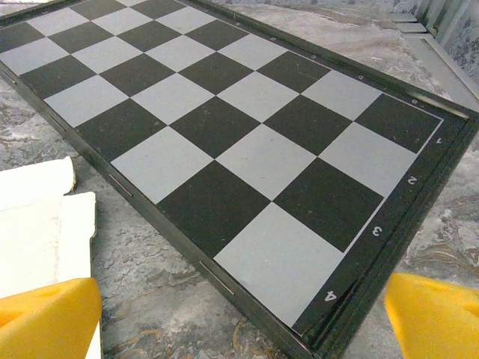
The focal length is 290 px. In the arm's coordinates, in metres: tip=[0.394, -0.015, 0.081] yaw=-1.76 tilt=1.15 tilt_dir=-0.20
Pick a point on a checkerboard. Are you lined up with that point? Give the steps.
Checkerboard: at (287, 164)
Spot straight below the gripper: (242, 337)
Error right in the image ≈ 0.025 m
Error up in the image ≈ 0.074 m
Image right, in the arm's axes = (cos(yaw), sin(yaw)) = (cos(-1.76), sin(-1.76)) = (-0.188, -0.982)
Image up, in the arm's axes = (-sin(yaw), cos(yaw)) = (0.982, -0.188)
Move = error right × image right + error up × image up = 0.025 × (-0.188, -0.982) + 0.074 × (0.982, -0.188) = (0.068, -0.038) m
Target = tip + move = (0.394, -0.015) + (0.068, -0.038) = (0.462, -0.053) m
Distance to move = √(0.068² + (-0.038)²) = 0.078 m
Lined up (within 0.02 m)? 0.078 ≥ 0.02, so no
